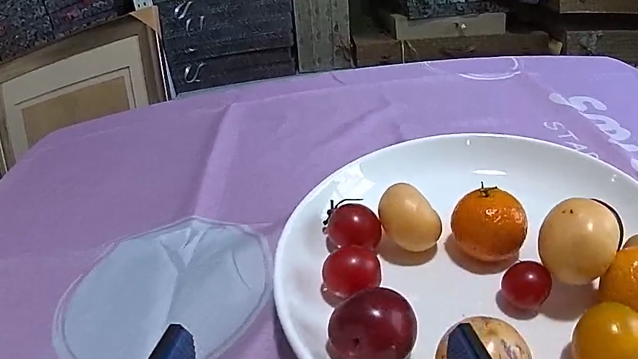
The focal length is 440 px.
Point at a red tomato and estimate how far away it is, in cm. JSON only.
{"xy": [353, 266], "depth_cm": 24.0}
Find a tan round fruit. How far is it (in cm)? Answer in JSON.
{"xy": [581, 233], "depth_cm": 19.6}
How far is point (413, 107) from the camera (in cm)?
47.9
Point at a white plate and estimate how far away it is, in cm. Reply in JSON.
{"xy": [446, 165], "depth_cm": 32.9}
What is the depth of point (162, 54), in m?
1.173
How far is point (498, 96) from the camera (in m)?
0.482
